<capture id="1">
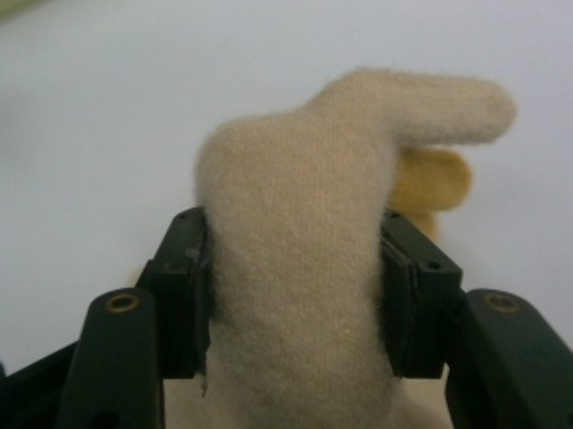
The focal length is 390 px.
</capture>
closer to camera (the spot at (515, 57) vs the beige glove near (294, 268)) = beige glove near (294, 268)
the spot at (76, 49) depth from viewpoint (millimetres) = 237
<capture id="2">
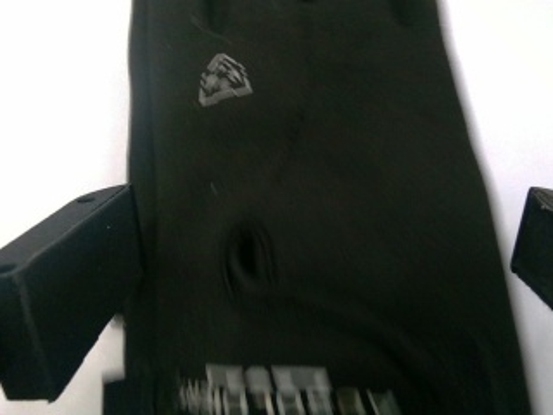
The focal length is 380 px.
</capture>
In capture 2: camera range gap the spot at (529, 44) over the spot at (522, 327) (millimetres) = 44
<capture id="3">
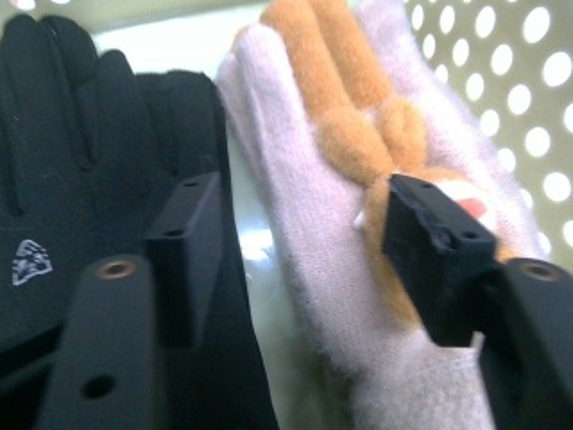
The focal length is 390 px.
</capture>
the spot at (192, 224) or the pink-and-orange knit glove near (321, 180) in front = spot at (192, 224)
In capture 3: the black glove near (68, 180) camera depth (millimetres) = 129
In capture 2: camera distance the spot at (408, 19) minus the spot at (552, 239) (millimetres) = 64
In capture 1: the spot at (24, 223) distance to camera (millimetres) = 172
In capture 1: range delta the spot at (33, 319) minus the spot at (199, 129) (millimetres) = -58
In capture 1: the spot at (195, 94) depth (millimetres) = 220
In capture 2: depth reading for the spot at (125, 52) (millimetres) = 150
